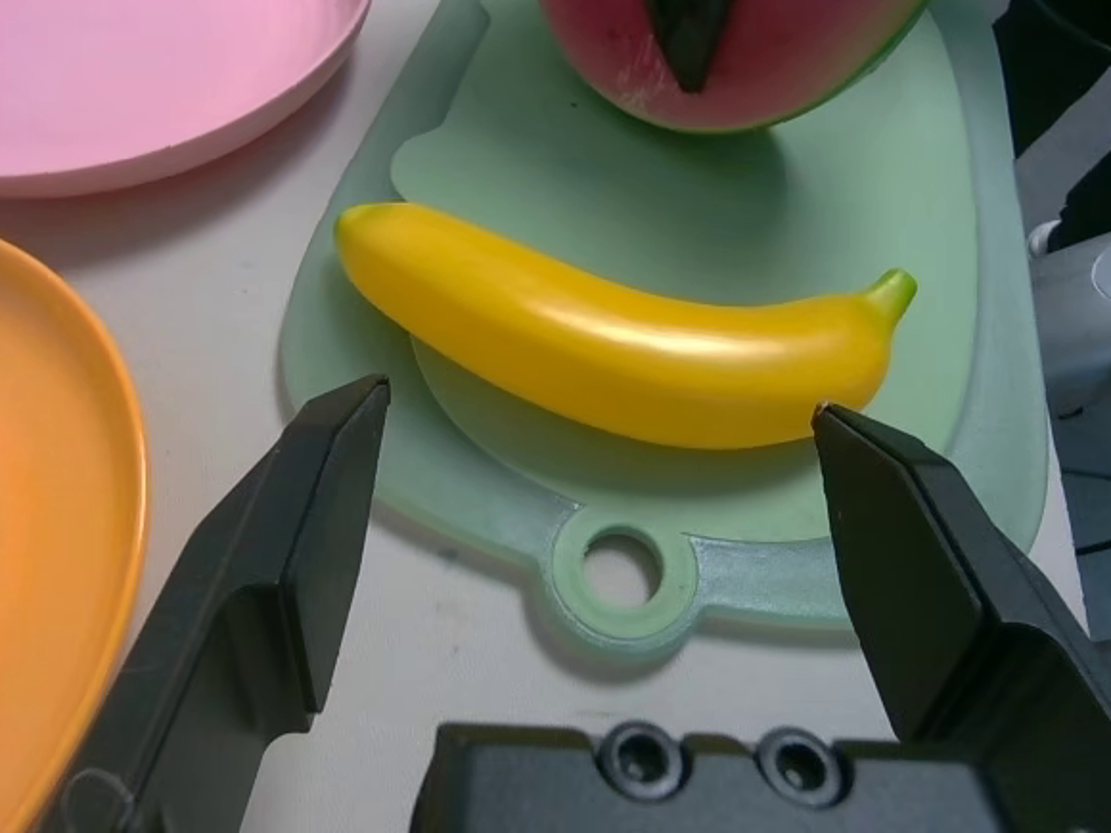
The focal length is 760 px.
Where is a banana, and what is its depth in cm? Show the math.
Location: (636, 334)
Endpoints: (372, 303), (885, 373)
Span in pixels = sqrt((885 - 372)**2 + (373 - 303)**2) = 518 px
Real span ~ 13.8 cm
Depth = focal length * real span / span in pixels = 760 * 13.8 / 518 = 20.2 cm
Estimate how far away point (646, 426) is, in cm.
19.0
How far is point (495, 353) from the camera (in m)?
0.19
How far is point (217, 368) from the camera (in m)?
0.21
